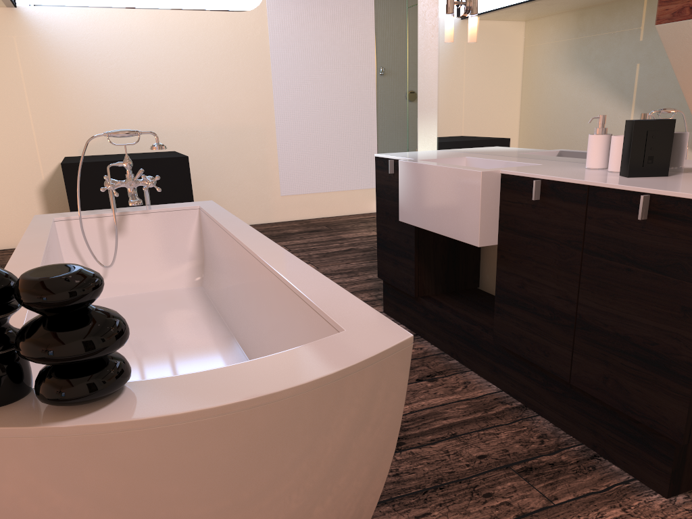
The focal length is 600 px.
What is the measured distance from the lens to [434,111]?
3.13 metres

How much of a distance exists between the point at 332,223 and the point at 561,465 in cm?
426

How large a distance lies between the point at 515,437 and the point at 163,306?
59.0 inches

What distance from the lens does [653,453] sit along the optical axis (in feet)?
5.55

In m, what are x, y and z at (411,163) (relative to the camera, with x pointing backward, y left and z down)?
(-2.50, -0.27, -0.50)

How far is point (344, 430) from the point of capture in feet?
3.54

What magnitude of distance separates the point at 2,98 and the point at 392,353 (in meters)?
5.03

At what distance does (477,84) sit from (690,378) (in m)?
1.71

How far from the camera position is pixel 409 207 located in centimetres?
257

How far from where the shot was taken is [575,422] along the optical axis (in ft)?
6.47

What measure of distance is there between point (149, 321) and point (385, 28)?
4.38m

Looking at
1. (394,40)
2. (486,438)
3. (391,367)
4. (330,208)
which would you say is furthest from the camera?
(330,208)

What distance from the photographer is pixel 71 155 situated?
17.0 ft

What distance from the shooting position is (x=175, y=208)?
2788 millimetres

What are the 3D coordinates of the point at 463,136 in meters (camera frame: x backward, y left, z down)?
(-2.89, -0.57, -0.71)

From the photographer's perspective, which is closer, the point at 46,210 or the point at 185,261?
the point at 185,261

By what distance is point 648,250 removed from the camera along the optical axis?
1.55 m

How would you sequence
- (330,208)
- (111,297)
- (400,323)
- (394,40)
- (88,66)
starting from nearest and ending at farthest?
1. (111,297)
2. (400,323)
3. (88,66)
4. (394,40)
5. (330,208)

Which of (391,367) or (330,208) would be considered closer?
(391,367)

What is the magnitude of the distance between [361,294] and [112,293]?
4.77 ft

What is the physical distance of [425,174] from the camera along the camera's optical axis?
2.40 meters

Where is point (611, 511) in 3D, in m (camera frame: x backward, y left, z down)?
(-1.64, -0.73, 0.62)

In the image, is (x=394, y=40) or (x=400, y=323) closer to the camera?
(x=400, y=323)
